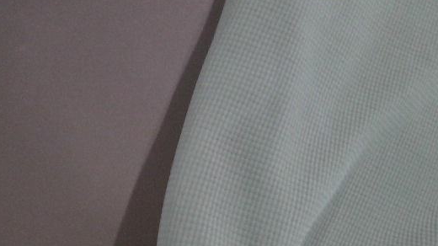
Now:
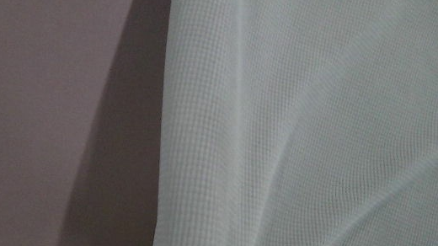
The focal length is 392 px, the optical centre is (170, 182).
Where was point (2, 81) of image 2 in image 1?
[62, 103]
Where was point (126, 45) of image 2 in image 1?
[199, 62]
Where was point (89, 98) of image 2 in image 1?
[158, 123]
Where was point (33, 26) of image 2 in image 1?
[96, 41]
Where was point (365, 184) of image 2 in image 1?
out of view
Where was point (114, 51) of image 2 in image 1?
[186, 69]
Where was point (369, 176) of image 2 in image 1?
out of view
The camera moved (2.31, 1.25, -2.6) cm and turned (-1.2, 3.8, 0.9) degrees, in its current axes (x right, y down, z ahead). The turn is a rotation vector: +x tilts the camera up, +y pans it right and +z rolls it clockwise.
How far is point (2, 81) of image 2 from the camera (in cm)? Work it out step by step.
In image 1: (62, 103)
Lens distortion: small
With the camera's turn undone = (62, 103) rotated by (1.2, -3.8, -0.9) degrees = (32, 95)
Disparity in x = 32 − 2 = 30 px
Pixels from centre = 32 − 170 = -138 px
Depth = (focal length × move right − pixels from centre × move ahead) / disparity = (392 × 2.31 − (-138) × (-2.6)) / 30 = (905.52 − 358.8) / 30 = 546.72 / 30 = 18.2 cm
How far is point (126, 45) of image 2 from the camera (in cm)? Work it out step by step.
In image 1: (199, 62)
Lens distortion: small
With the camera's turn undone = (199, 62) rotated by (1.2, -3.8, -0.9) degrees = (171, 53)
Disparity in x = 171 − 126 = 45 px
Pixels from centre = 171 − 170 = 1 px
Depth = (focal length × move right − pixels from centre × move ahead) / disparity = (392 × 2.31 − 1 × (-2.6)) / 45 = (905.52 − (-2.6)) / 45 = 908.12 / 45 = 20.2 cm
